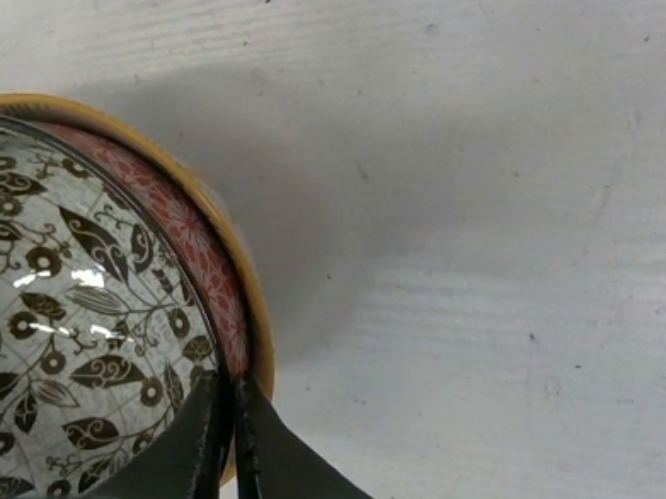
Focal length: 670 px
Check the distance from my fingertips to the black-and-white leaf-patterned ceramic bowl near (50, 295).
8.1 cm

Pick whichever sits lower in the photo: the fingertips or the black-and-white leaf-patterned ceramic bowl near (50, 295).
the fingertips

